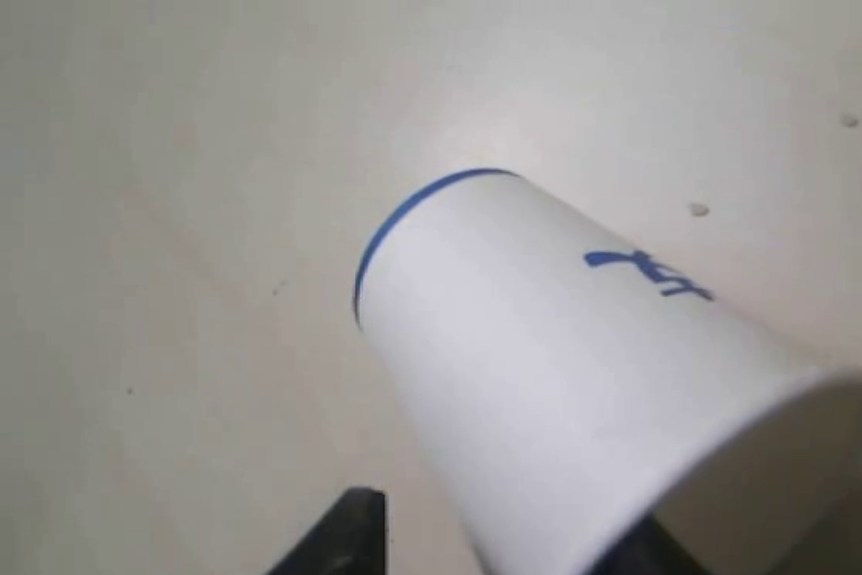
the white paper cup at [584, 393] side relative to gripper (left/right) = Right
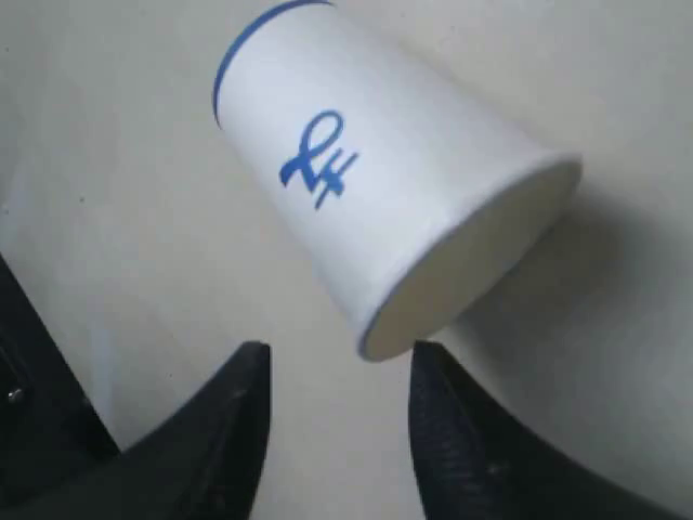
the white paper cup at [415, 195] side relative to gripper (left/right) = Right
